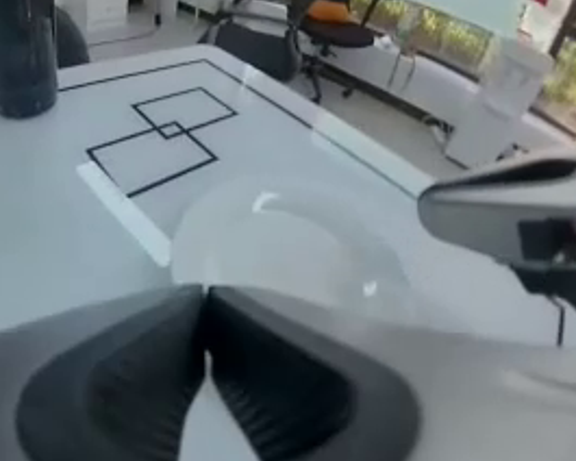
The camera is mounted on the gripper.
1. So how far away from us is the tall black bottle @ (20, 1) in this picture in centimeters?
Around 14.8 centimetres.
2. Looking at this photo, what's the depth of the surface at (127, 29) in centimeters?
Around 219.9 centimetres.
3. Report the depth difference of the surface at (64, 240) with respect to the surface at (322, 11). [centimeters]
Around -173.3 centimetres.
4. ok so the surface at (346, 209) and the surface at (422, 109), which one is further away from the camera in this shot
The surface at (422, 109).
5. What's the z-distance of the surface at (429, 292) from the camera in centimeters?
Around 25.9 centimetres.
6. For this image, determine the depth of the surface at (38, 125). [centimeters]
Around 22.9 centimetres.
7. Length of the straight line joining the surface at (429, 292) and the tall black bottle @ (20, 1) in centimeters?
Around 38.3 centimetres.
